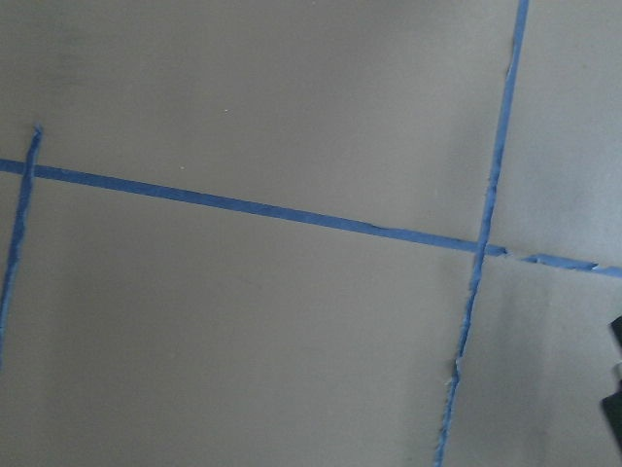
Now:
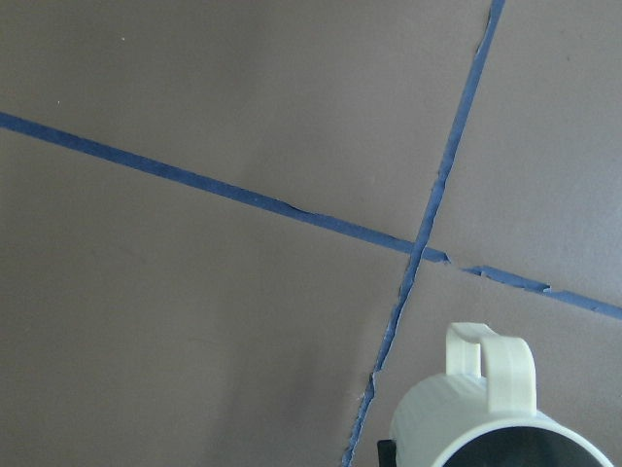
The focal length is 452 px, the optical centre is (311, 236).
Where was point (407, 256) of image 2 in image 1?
[473, 254]
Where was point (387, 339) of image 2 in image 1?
[464, 328]
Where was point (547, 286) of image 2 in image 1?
[595, 264]
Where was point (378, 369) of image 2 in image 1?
[460, 355]
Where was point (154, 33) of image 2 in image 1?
[247, 102]
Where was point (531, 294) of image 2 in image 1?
[582, 273]
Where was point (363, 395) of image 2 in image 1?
[450, 380]
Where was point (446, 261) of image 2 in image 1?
[506, 254]
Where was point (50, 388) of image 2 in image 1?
[195, 401]
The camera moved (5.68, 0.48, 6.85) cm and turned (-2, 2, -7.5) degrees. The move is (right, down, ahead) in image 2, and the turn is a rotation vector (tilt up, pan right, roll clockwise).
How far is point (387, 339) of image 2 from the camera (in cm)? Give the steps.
Same point in image 1: (464, 328)
Lens distortion: small
With the camera's turn undone = (464, 328) rotated by (2, -2, 7.5) degrees = (434, 329)
Parallax in x = 434 − 387 = 47 px
Pixels from centre = 434 − 311 = 123 px
Depth = (focal length × move right − pixels from centre × move ahead) / parallax = (452 × 5.68 − 123 × 6.85) / 47 = (2567.36 − 842.55) / 47 = 1724.81 / 47 = 36.7 cm
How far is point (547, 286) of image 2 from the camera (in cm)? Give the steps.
Same point in image 1: (595, 264)
Lens distortion: small
With the camera's turn undone = (595, 264) rotated by (2, -2, 7.5) degrees = (568, 283)
Parallax in x = 568 − 547 = 21 px
Pixels from centre = 568 − 311 = 257 px
Depth = (focal length × move right − pixels from centre × move ahead) / parallax = (452 × 5.68 − 257 × 6.85) / 21 = (2567.36 − 1760.45) / 21 = 806.91 / 21 = 38.4 cm
